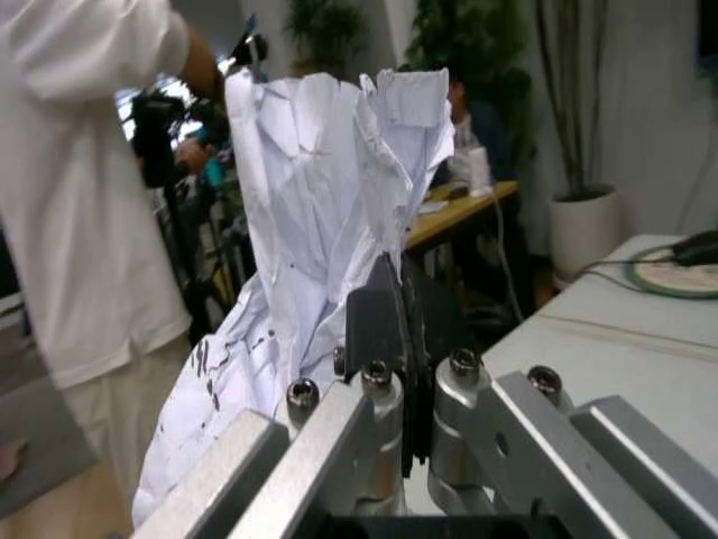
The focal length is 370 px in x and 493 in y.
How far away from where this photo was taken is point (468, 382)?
90 millimetres

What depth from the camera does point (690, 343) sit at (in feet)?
1.660

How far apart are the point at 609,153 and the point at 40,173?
9.199 ft

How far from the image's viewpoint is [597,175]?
2.320 meters

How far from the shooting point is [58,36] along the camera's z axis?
0.640 metres

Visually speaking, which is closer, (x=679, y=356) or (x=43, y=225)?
(x=679, y=356)

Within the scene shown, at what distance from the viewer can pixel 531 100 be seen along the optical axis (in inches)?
106.41

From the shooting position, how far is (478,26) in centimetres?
247.9

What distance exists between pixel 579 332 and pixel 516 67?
2.362 meters

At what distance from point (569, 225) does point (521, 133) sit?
0.837m

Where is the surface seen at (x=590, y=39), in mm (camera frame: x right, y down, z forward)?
(1414, -1053, 2186)

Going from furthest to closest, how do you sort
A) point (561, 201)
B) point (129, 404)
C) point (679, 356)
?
point (561, 201)
point (129, 404)
point (679, 356)

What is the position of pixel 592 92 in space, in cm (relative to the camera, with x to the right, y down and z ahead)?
(146.5, -83.4, 224.4)

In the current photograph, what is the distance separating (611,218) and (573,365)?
2.023 metres

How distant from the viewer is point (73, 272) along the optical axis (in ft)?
2.409

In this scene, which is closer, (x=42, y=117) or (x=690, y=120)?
(x=42, y=117)

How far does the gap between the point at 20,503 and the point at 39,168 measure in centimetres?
206.4

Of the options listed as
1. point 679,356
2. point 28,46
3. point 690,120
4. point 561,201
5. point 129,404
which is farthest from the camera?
point 561,201

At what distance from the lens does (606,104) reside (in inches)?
89.91

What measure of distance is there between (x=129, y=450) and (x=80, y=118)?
532mm

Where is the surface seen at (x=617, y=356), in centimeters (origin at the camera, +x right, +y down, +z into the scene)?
(37.9, 9.2, 52.6)

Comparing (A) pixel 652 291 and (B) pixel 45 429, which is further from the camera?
(B) pixel 45 429

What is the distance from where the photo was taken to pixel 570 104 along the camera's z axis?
2213mm
